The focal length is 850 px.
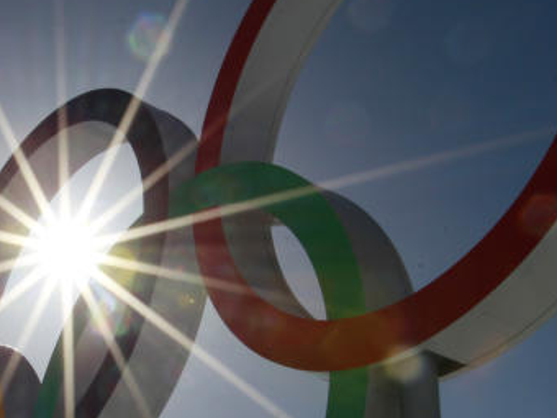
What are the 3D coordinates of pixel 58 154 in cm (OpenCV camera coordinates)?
(-256, -62, 968)

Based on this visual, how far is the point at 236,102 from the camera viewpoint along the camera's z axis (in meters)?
7.70

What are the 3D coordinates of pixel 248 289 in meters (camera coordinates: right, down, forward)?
(-0.23, 0.60, 6.36)

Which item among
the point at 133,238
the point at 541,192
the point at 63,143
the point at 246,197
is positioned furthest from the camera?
the point at 63,143

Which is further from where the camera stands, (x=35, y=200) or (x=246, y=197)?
(x=35, y=200)

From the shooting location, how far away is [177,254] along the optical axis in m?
7.43

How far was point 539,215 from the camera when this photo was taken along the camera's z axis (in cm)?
478

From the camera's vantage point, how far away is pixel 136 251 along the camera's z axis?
7.91 metres

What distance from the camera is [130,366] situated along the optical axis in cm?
753

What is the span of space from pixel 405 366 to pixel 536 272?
40.1 inches

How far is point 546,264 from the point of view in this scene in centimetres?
485

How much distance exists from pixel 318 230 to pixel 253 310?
0.80 m

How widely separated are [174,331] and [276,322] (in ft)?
6.05

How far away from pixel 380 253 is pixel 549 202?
146 centimetres

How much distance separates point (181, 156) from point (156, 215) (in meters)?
0.68

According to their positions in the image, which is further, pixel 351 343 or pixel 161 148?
pixel 161 148

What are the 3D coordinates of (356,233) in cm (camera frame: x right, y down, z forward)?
(52, 17, 594)

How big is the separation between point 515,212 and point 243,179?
2.49 meters

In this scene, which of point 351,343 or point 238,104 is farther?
point 238,104

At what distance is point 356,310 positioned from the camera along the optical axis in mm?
5694

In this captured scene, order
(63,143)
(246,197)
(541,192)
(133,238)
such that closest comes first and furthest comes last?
(541,192) < (246,197) < (133,238) < (63,143)

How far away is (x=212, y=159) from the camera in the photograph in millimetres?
7578

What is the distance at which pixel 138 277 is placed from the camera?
7785mm
